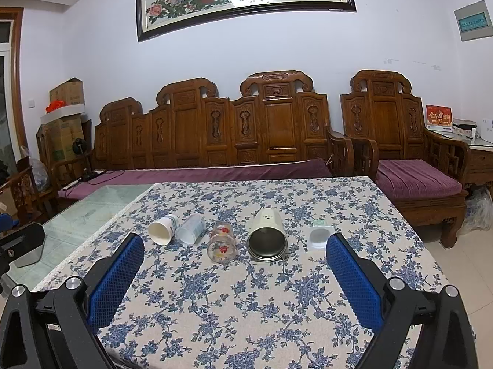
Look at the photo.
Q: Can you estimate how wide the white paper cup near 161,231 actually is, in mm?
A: 66
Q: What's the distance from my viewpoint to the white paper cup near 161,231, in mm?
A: 575
